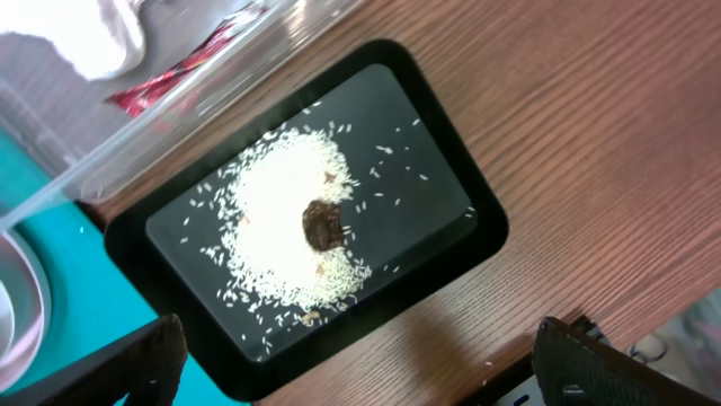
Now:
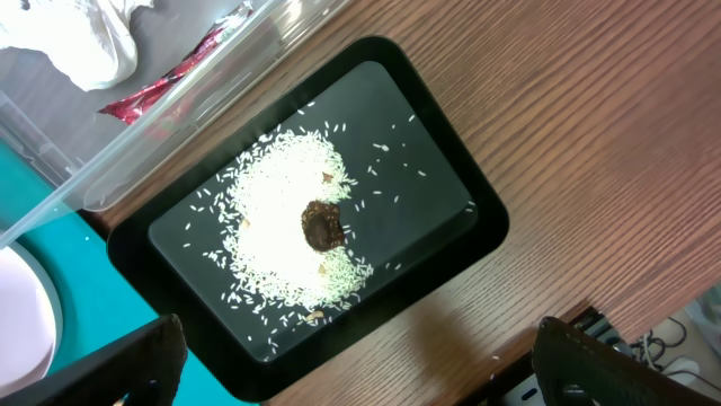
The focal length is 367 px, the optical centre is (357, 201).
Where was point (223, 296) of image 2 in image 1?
[219, 293]
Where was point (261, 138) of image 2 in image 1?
[266, 135]
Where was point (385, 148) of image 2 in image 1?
[389, 150]
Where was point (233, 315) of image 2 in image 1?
[228, 313]
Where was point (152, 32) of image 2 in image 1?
[161, 23]
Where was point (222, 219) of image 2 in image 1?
[222, 215]
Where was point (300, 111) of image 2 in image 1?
[305, 110]
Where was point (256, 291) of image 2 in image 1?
[252, 289]
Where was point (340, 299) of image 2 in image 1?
[337, 300]
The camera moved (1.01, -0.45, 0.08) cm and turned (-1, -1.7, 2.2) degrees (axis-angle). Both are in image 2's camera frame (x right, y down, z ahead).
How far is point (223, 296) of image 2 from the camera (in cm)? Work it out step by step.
Match in image 1: (219, 293)
Lens distortion: small
Without the rotation = (219, 293) rotated by (1, 1.7, -2.2) degrees = (235, 290)
Disparity in x = 235 - 223 = 12 px
Pixels from centre = 235 - 357 = -122 px
Depth = (focal length * move right - pixels from centre * move ahead) / disparity = (367 * 1.01 - (-122) * 0.08) / 12 = (370.67 - (-9.76)) / 12 = 380.43 / 12 = 31.7 cm
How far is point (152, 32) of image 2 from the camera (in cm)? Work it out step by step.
Match in image 1: (161, 23)
Lens distortion: small
Without the rotation = (161, 23) rotated by (1, 1.7, -2.2) degrees = (166, 25)
Disparity in x = 166 - 152 = 14 px
Pixels from centre = 166 - 357 = -191 px
Depth = (focal length * move right - pixels from centre * move ahead) / disparity = (367 * 1.01 - (-191) * 0.08) / 14 = (370.67 - (-15.28)) / 14 = 385.95 / 14 = 27.6 cm
